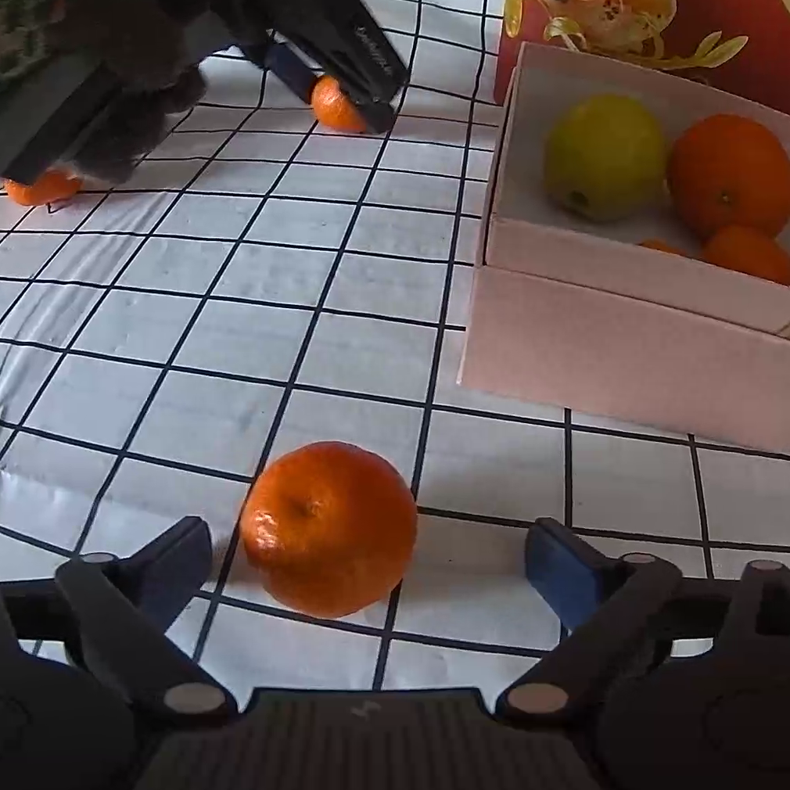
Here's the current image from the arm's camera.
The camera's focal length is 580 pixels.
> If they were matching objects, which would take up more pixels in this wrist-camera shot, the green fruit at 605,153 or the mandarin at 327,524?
the mandarin
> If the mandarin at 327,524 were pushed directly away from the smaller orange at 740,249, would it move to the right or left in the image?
left
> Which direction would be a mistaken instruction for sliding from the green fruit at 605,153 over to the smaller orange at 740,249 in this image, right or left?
left
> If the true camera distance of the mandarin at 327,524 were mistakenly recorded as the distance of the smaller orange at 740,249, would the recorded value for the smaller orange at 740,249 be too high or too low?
too low
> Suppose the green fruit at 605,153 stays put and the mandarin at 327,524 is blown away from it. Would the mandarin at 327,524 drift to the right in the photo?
no
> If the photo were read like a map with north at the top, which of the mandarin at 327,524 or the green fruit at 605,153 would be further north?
the green fruit
